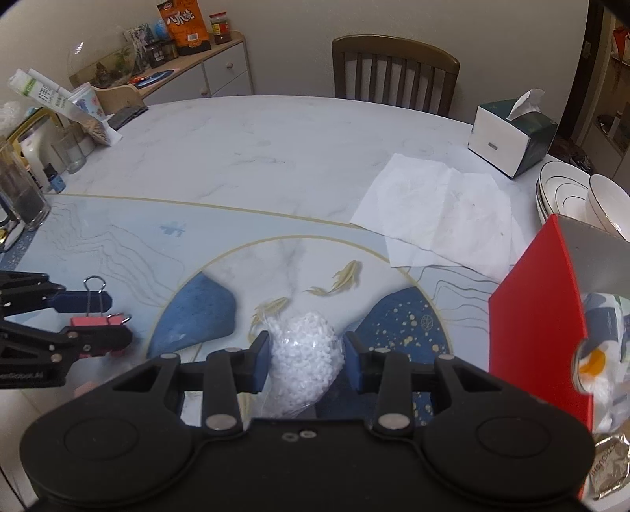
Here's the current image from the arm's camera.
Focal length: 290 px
How far is the spot at pixel (235,368) from the wooden chair at (397,51) in cm? A rough figure will do. Answer in JSON. -> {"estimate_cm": 107}
Can you estimate how far the tissue box at (512,138) is from the marble table at (256,158) in cm? A rough figure will do. Answer in JSON. -> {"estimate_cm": 34}
Need depth of the red box at (535,316) from the camera. Use cm. A rough figure will do. Answer in JSON. -> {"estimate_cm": 14}
Is it the wooden chair at (397,51) or the tissue box at (512,138) that's closer to the camera? Answer in JSON. -> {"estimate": "tissue box"}
What's the z-distance of the spot at pixel (449,381) from the camera in cm? A rough figure will do. Answer in JSON. -> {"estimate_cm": 7}
